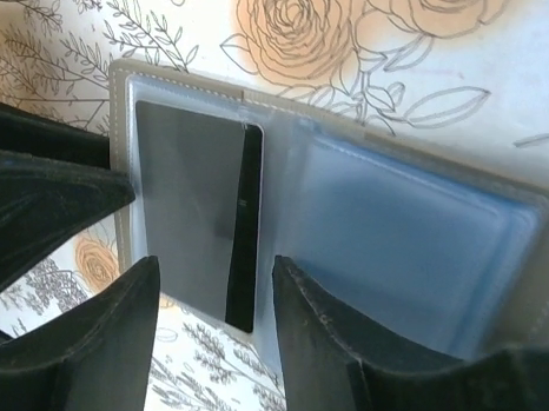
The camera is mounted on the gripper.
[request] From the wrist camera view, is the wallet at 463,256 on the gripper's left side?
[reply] no
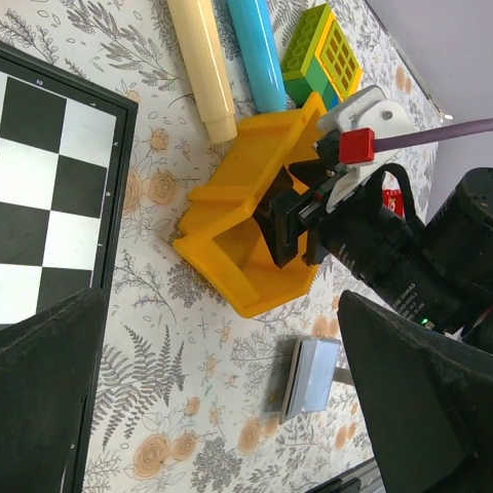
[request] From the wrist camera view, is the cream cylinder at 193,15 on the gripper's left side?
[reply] yes
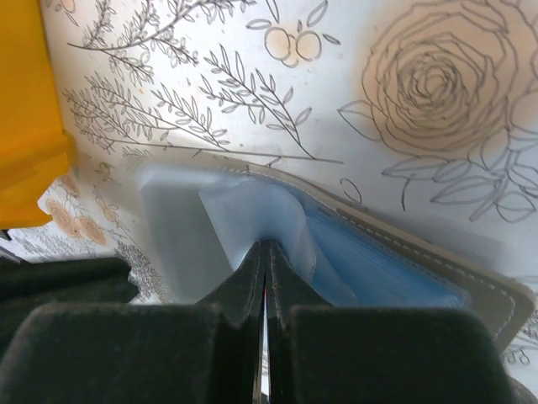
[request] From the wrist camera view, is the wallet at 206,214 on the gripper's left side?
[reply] yes
